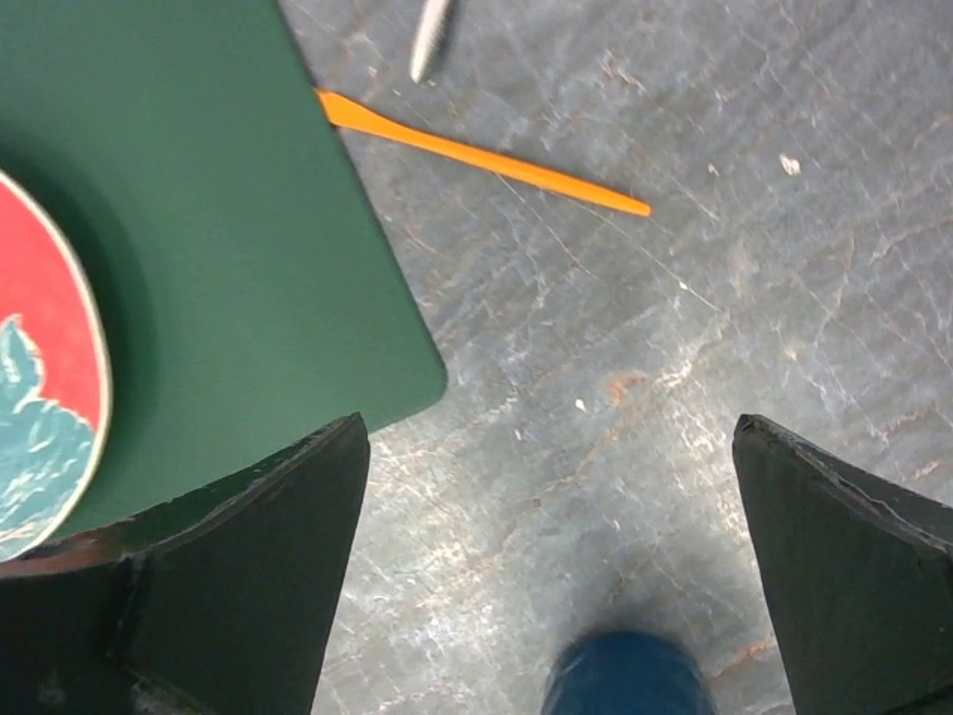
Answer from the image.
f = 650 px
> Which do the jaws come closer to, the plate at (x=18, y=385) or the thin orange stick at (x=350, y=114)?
the thin orange stick
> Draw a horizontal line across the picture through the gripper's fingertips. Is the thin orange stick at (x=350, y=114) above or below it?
above
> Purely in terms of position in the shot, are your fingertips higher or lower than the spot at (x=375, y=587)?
higher
